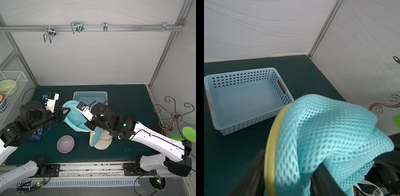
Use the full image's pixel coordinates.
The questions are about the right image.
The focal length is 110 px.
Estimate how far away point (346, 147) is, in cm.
8.1
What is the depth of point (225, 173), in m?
0.327
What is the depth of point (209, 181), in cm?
30.3
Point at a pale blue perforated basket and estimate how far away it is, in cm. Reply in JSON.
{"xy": [243, 95], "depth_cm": 48.0}
